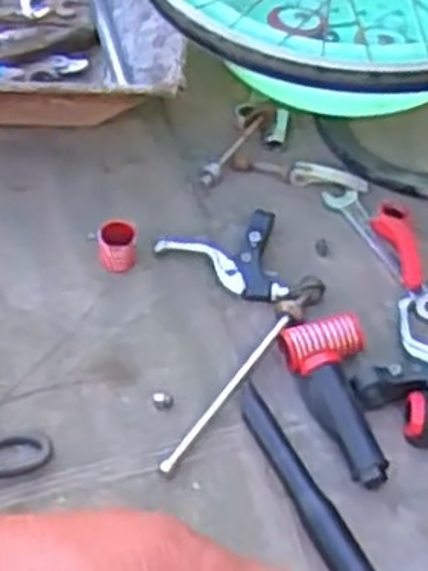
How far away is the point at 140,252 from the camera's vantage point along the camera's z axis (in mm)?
872

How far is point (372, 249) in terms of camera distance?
35.12 inches

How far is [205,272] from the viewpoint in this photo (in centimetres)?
87.1

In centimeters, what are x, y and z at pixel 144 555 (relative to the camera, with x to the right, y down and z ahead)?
(-1.7, 6.3, 24.4)

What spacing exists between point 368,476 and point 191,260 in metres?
0.23

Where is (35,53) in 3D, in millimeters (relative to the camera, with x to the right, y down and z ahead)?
(-172, -224, 957)

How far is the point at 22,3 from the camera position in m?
1.00

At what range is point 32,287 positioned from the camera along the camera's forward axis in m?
0.86

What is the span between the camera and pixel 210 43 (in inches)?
32.29

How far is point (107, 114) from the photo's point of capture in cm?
92.5

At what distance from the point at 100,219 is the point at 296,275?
18.0cm

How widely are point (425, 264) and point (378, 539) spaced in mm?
237

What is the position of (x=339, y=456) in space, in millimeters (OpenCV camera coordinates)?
(92, 126, 790)

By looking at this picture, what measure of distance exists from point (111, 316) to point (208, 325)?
81mm

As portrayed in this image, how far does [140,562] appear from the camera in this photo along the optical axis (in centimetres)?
24.2

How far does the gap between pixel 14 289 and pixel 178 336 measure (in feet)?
0.48

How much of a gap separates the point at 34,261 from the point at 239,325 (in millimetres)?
186

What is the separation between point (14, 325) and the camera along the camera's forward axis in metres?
0.84

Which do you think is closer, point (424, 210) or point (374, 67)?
point (374, 67)
